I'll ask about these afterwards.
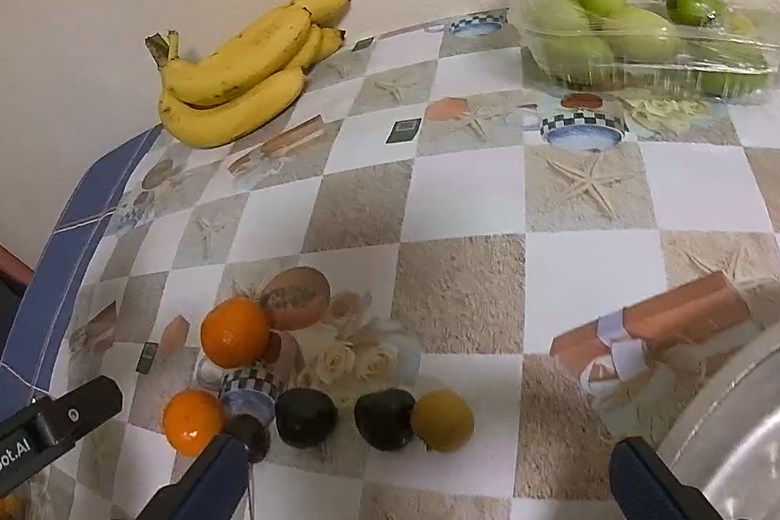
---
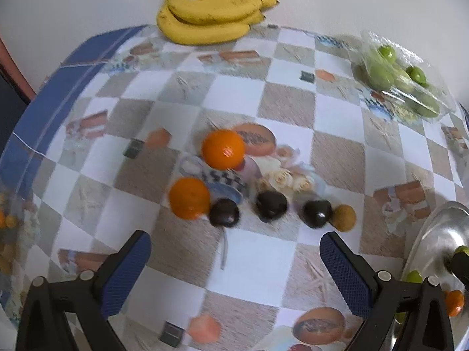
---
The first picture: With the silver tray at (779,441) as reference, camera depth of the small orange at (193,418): farther.
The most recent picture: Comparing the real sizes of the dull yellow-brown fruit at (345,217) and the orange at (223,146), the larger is the orange.
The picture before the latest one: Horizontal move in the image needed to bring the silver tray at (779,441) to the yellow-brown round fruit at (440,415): left.
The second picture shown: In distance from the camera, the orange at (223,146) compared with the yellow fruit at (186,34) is closer.
